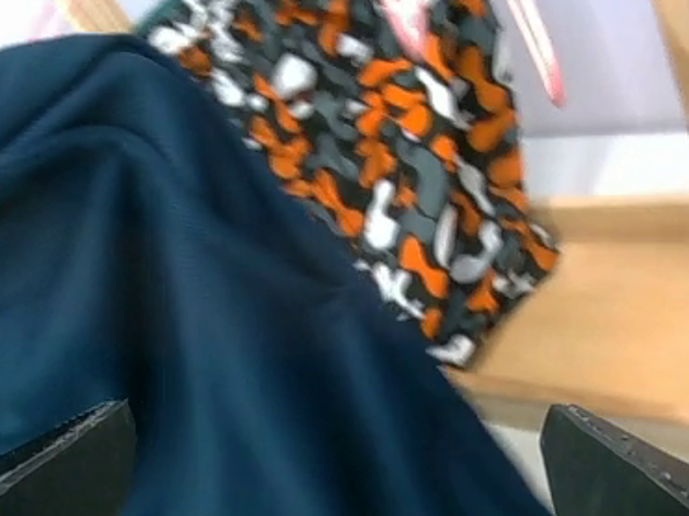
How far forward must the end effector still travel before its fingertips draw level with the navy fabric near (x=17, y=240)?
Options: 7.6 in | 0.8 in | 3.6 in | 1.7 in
3.6 in
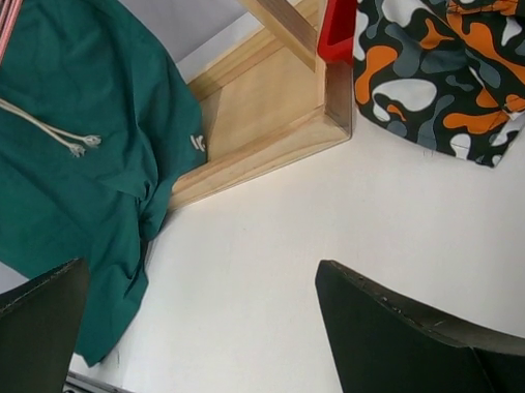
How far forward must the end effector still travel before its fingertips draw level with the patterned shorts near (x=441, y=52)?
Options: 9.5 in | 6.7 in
9.5 in
